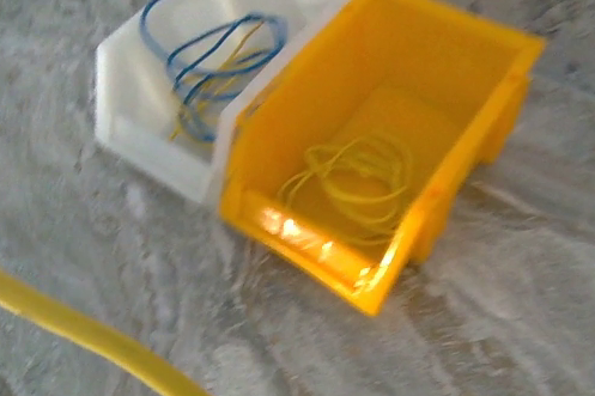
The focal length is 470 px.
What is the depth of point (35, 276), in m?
0.324
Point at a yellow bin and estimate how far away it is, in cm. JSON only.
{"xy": [406, 69], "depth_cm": 33.4}
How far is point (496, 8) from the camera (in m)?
0.362
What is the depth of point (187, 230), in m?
0.329
